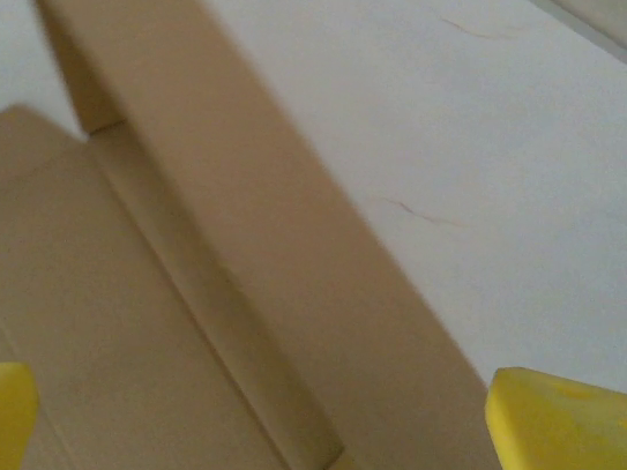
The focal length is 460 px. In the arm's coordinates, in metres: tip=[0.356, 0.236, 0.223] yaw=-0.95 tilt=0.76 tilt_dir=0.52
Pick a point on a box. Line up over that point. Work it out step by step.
Box: pixel (223, 336)
Going straight down, the gripper lands at: (229, 368)
Gap right in the image ≈ -0.005 m
Gap up in the image ≈ 0.019 m
Image right, in the arm's axes = (cos(yaw), sin(yaw)) = (cos(-0.95), sin(-0.95)) = (0.582, -0.813)
Image up, in the arm's axes = (-sin(yaw), cos(yaw)) = (0.813, 0.582)
Move = gap right × image right + gap up × image up = -0.005 × (0.582, -0.813) + 0.019 × (0.813, 0.582) = (0.013, 0.015) m
Target = tip + move = (0.356, 0.236) + (0.013, 0.015) = (0.369, 0.251) m
Distance to move = √(0.013² + 0.015²) = 0.01985 m
Already lined up (within 0.02 m)? 0.01985 < 0.02, so yes
